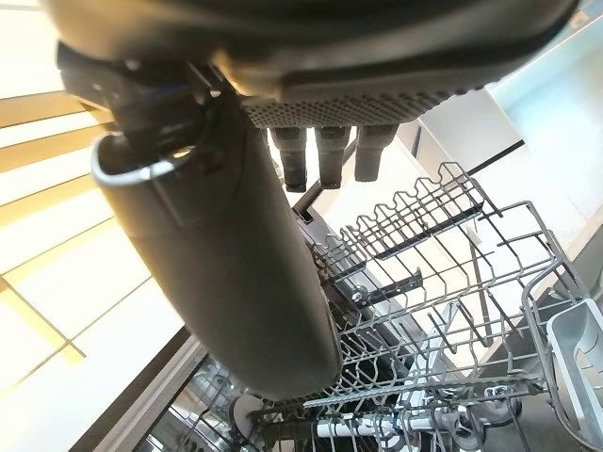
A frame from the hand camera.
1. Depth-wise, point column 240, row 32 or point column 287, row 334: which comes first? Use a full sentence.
Weighing point column 240, row 32 against point column 287, row 334 for camera distance, the nearer is point column 240, row 32.
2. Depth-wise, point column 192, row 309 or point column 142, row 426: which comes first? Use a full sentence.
Weighing point column 192, row 309 against point column 142, row 426 for camera distance, the nearer is point column 192, row 309.
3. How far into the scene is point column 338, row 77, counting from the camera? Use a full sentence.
Relative to the camera, point column 338, row 77 sits at a depth of 5.2 centimetres.
